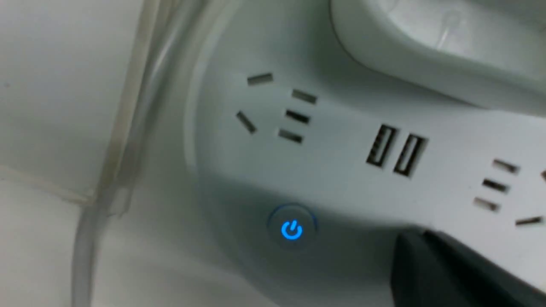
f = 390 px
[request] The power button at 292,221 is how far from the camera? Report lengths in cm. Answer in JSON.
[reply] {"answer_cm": 12.4}
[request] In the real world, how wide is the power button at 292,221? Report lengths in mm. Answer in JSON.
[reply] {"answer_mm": 16}
